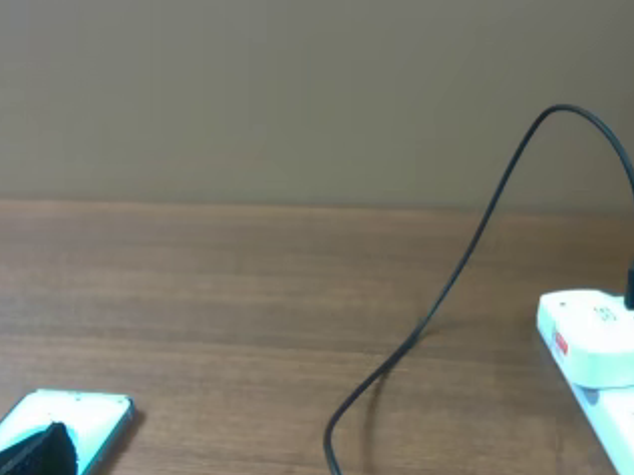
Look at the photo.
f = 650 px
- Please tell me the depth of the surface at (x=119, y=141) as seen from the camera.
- 66.7 cm or so.
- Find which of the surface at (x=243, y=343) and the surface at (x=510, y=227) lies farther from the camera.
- That would be the surface at (x=510, y=227).
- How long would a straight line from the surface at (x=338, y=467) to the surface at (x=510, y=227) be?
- That's roughly 32.3 cm.
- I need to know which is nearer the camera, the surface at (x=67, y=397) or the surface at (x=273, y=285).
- The surface at (x=67, y=397), it seems.
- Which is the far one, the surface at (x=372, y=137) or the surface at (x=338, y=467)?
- The surface at (x=372, y=137), I'd say.
